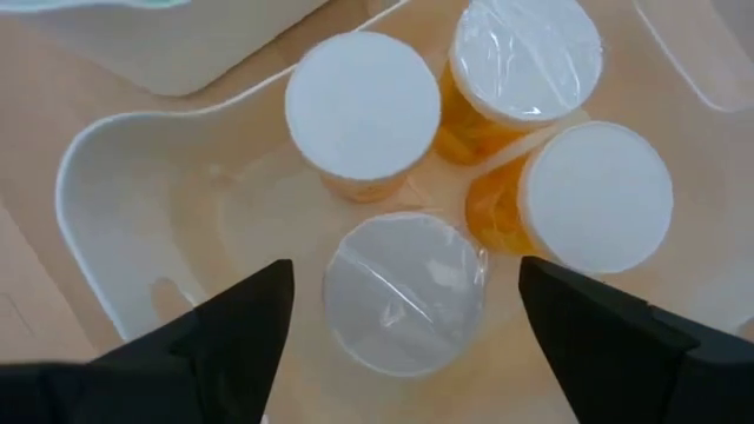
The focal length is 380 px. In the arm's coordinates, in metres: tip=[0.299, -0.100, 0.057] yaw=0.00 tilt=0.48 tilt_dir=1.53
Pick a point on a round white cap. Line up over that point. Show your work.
Round white cap: at (404, 277)
Where the gripper would land: (411, 274)
Offset right in the picture: about -0.002 m
Offset up in the picture: about -0.001 m
Picture right, in the arm's axes = (cos(yaw), sin(yaw)) = (cos(0.00), sin(0.00)) = (1.000, 0.000)
Picture up, in the arm's axes = (-sin(yaw), cos(yaw)) = (0.000, 1.000)
Move = offset right * picture right + offset up * picture up = -0.002 * (1.000, 0.000) + (-0.001) * (0.000, 1.000) = (-0.002, -0.001) m
New position = tip + move = (0.299, -0.100) + (-0.002, -0.001) = (0.297, -0.101) m
Distance to move = sqrt((-0.002)^2 + (-0.001)^2) = 0.002 m
Lined up before moving (within 0.02 m)? 0.002 < 0.02, so yes
